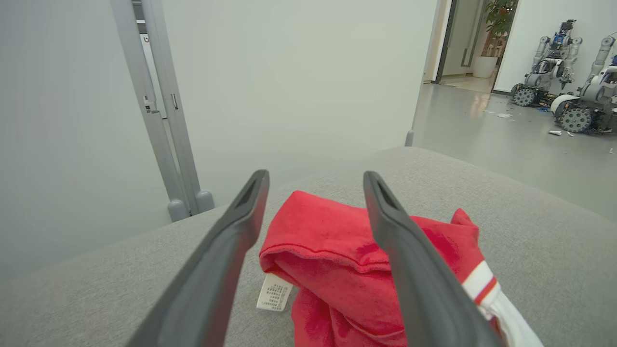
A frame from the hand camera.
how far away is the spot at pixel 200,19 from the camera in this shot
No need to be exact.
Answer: 49 centimetres
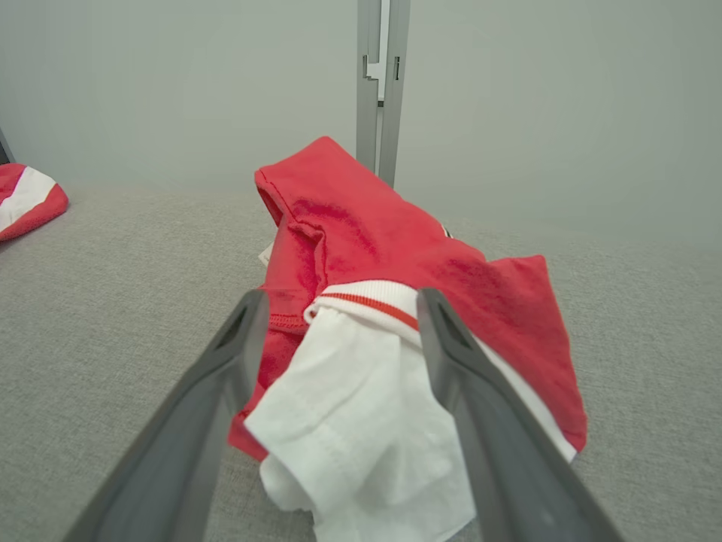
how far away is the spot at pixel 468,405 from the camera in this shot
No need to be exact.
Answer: 8 centimetres
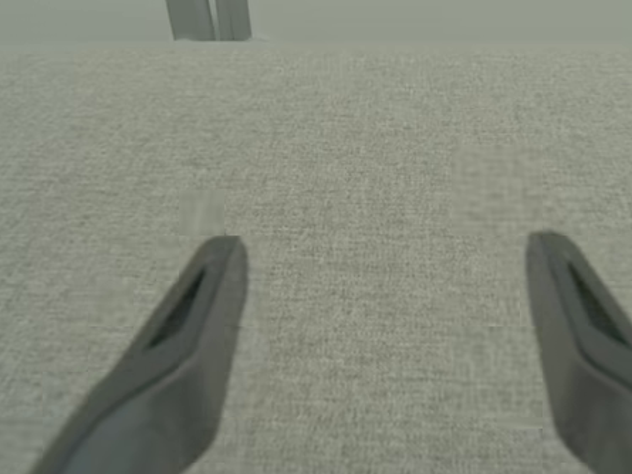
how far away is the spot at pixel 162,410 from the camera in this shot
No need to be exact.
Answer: 8 centimetres
